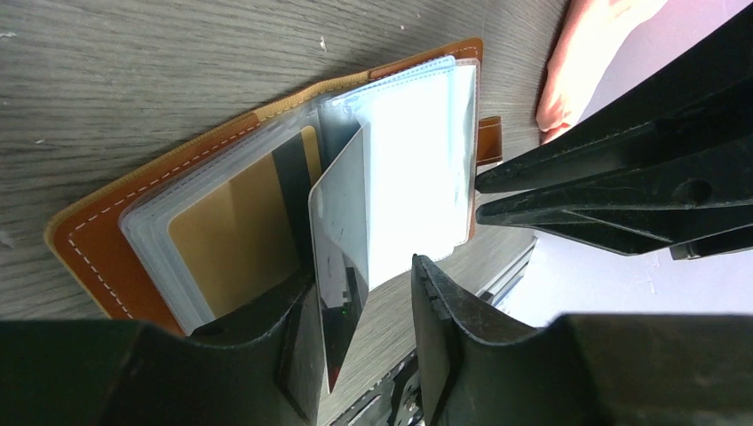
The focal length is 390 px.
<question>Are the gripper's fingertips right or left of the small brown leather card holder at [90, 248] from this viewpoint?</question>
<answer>Right</answer>
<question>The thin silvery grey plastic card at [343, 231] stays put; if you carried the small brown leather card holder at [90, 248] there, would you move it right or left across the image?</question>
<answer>Right</answer>
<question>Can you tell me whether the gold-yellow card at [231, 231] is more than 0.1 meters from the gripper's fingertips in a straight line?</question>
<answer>No</answer>
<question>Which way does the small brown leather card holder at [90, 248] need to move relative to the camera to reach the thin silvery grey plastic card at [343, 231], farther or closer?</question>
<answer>Farther</answer>
